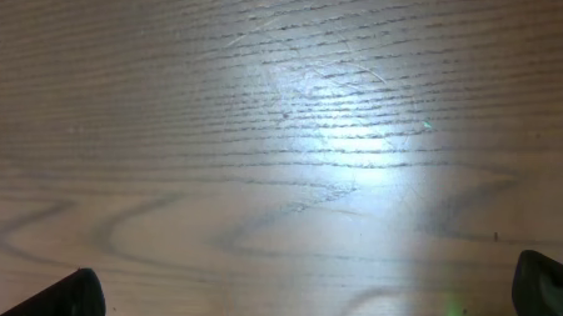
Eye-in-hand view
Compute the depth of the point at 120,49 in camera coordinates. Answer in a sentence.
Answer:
The picture puts the point at 120,49 at a depth of 203 millimeters.
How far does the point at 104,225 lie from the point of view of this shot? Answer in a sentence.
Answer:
The z-distance from the camera to the point at 104,225 is 292 millimeters.
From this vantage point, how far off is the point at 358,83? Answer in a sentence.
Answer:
Measured from the camera, the point at 358,83 is 190 millimeters away.
